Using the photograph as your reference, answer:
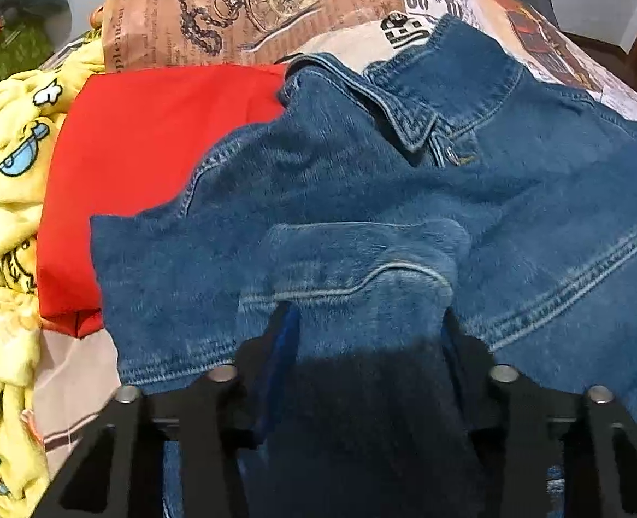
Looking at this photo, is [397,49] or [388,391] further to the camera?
[397,49]

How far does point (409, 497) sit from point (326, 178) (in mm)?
145

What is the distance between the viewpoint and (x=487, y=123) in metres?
0.195

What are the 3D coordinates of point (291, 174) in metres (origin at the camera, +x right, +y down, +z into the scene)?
(-0.014, -0.042, 0.165)

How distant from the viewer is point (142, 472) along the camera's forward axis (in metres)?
0.056

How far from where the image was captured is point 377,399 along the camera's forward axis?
0.104 meters

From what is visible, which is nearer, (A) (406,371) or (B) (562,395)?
(B) (562,395)

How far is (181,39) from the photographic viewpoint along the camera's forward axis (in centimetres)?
33.4

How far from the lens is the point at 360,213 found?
0.535 feet

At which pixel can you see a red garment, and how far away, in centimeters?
(145, 157), 23.1 centimeters

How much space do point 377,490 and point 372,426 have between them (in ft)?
0.075

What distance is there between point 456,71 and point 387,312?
0.193 m

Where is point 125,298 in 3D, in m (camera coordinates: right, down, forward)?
(-0.104, 0.024, 0.159)

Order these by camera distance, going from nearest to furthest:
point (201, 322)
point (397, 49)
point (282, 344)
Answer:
point (282, 344)
point (201, 322)
point (397, 49)

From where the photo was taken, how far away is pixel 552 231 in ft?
0.490

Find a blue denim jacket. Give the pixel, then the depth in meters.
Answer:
(526, 212), 0.158 meters

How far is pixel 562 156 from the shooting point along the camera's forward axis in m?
0.184

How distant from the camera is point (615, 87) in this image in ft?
0.915

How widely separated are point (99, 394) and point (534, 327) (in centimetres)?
26.3
